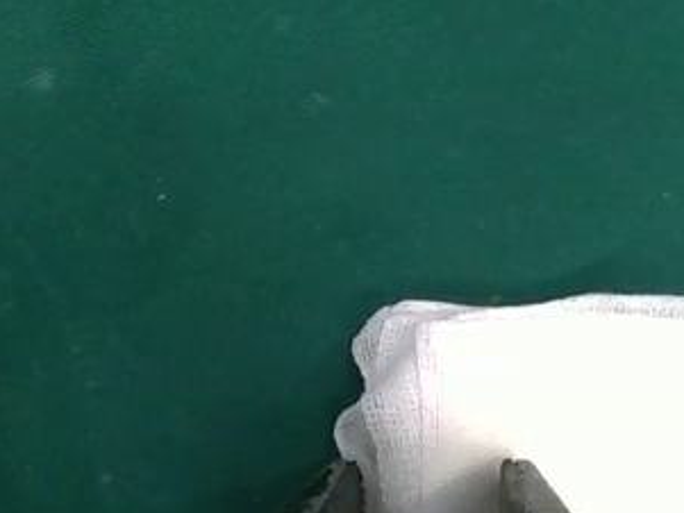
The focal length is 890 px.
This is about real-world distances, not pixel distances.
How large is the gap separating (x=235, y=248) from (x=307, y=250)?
11mm

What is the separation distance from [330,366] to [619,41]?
0.076 meters

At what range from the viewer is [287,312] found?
0.481 ft

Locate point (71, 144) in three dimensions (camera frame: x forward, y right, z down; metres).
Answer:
(0.139, -0.039, -0.016)

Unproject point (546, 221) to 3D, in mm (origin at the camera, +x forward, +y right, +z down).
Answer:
(154, 36, -6)

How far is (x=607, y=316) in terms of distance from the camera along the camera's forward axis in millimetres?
147

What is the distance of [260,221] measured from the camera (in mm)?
145

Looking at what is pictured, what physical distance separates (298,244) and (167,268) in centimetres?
2.1

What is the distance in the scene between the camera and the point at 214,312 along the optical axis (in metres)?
0.144

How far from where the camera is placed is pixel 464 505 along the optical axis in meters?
0.145

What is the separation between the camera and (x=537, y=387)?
0.145 meters

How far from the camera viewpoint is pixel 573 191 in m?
0.154

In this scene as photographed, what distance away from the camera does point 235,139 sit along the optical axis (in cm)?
14.4

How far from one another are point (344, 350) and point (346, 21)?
0.174 feet

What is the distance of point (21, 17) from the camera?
0.451 feet

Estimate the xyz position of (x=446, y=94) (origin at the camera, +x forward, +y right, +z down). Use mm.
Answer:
(149, 18, -27)

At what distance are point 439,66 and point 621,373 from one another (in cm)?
6.0
